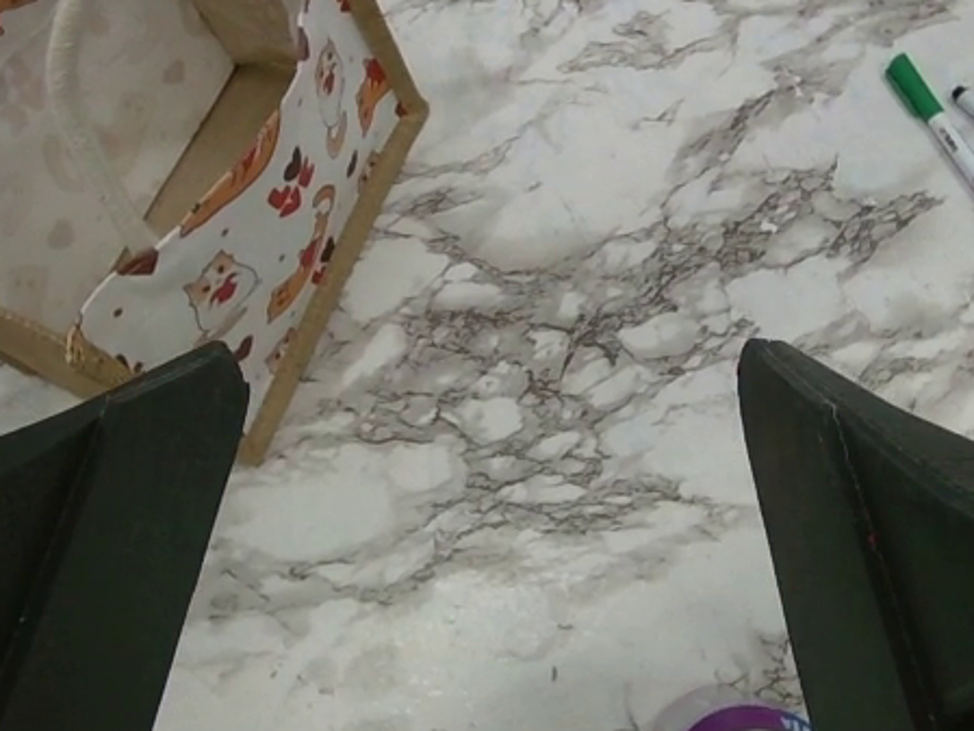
Question: Check whether the bag @ <111, 178> sits less than 40cm away from the jaw tips. (yes/no)
Answer: Yes.

Question: how far is the can @ <712, 725> off the gripper centerline, left or right?
Answer: Right 6.5cm.

Question: Depth estimate for the can @ <712, 725>, please.
Answer: About 26.7cm.

